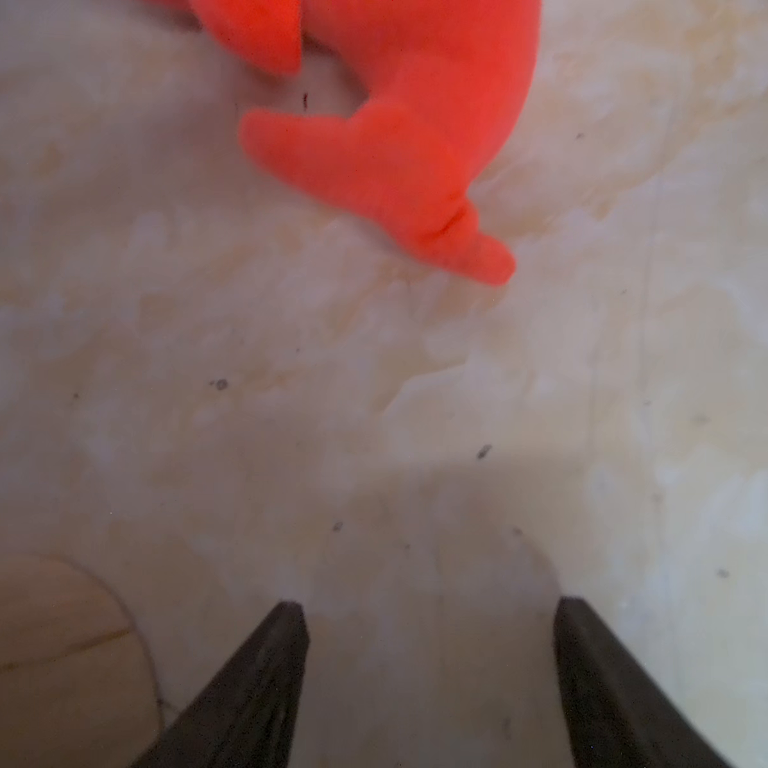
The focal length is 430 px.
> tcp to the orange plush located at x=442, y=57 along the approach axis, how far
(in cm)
About 5.7 centimetres, forward only.
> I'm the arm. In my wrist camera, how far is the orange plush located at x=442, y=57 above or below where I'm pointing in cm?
Looks like 10.5 centimetres up.
